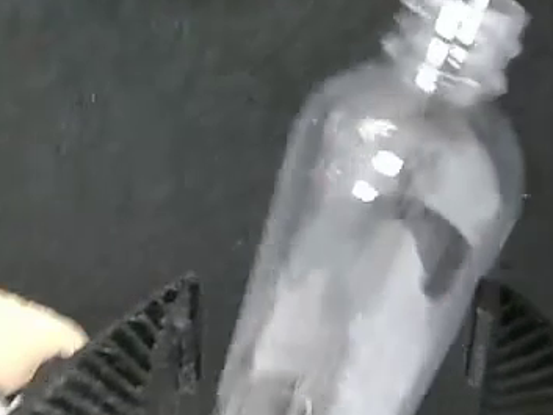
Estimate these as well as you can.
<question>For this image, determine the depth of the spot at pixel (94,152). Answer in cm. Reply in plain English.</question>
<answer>Roughly 16.7 cm.</answer>
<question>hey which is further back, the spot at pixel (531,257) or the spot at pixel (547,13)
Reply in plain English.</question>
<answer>The spot at pixel (531,257) is the farther one.</answer>
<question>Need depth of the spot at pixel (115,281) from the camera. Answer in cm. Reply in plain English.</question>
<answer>Estimated at 18.6 cm.</answer>
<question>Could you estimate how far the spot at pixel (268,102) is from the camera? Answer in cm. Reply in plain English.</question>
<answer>15.5 cm, roughly.</answer>
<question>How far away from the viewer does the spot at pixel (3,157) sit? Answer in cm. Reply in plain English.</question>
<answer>17.0 cm.</answer>
